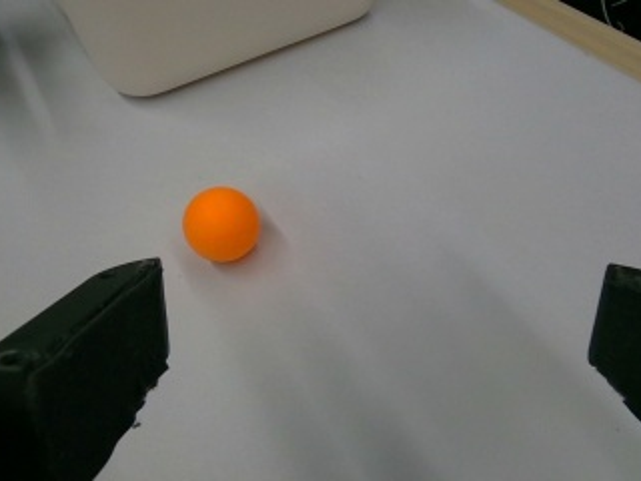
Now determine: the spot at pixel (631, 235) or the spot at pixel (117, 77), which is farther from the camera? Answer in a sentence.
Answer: Of the spot at pixel (631, 235) and the spot at pixel (117, 77), the more distant from the viewpoint is the spot at pixel (117, 77).
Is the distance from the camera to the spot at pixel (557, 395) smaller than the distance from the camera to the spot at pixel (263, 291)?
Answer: yes
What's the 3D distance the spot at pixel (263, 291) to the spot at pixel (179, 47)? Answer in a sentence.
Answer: In the real scene, the spot at pixel (263, 291) and the spot at pixel (179, 47) are separated by 18.9 cm, point to point.
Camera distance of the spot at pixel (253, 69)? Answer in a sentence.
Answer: The camera sees the spot at pixel (253, 69) at a depth of 34.8 cm.
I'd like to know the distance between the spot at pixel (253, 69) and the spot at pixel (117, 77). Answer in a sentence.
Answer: The distance separating the spot at pixel (253, 69) and the spot at pixel (117, 77) is roughly 10.0 cm.
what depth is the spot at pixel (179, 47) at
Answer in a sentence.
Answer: The spot at pixel (179, 47) lies at roughly 30.4 cm from the camera.
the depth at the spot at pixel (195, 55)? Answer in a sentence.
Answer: From where the picture was taken, the spot at pixel (195, 55) is about 31.5 cm away.
